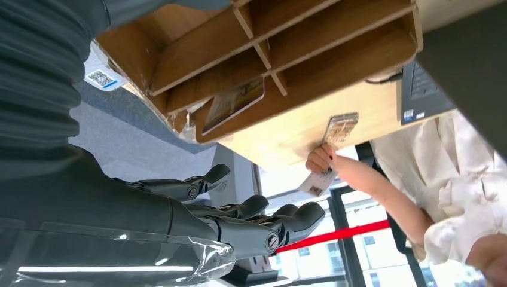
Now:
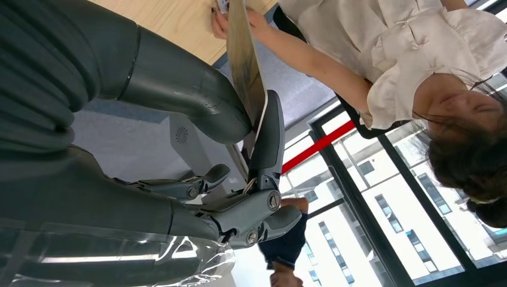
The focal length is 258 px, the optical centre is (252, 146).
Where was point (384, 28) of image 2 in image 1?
[455, 174]
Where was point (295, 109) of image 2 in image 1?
hidden
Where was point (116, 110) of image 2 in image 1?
[163, 135]
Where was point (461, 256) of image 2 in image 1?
out of view
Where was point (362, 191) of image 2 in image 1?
[366, 274]
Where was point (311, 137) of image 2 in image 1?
[328, 202]
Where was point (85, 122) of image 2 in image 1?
[132, 137]
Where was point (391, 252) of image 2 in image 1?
out of view
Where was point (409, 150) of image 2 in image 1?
hidden
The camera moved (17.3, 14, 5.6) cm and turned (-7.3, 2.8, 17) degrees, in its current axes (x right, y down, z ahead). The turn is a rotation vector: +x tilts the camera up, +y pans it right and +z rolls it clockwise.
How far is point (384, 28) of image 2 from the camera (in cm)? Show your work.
In image 1: (455, 174)
Lens distortion: small
Corrected for the turn = (455, 174) rotated by (7.3, -2.8, -17) degrees = (432, 84)
Parallax in y = 84 - 28 = 56 px
Pixels from centre = 84 - 146 = -62 px
Depth = (focal length * move down - pixels from centre * move ahead) / parallax = (258 * 14 - (-62) * 5.6) / 56 = (3612 - (-347.2)) / 56 = 3959.2 / 56 = 70.7 cm
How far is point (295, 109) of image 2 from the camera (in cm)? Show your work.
In image 1: hidden, so can't triangulate
Estimated depth ~ 321.3 cm
